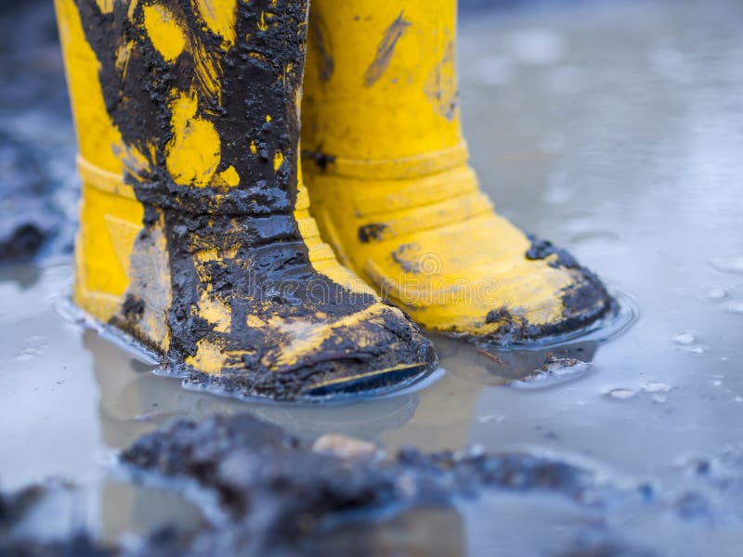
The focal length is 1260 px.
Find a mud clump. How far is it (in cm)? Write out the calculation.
Pixel: (553, 372)
Edge pixels: (509, 383), (590, 364)
Size in the image = sqrt((590 - 509)**2 + (383 - 364)**2) = 83 px
Physical size ~ 3.8 cm
Depth = focal length * physical size / size in the image = 1260 * 3.8 / 83 = 57.7 cm
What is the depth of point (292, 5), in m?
0.571
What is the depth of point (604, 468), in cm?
50.1
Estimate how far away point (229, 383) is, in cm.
56.5
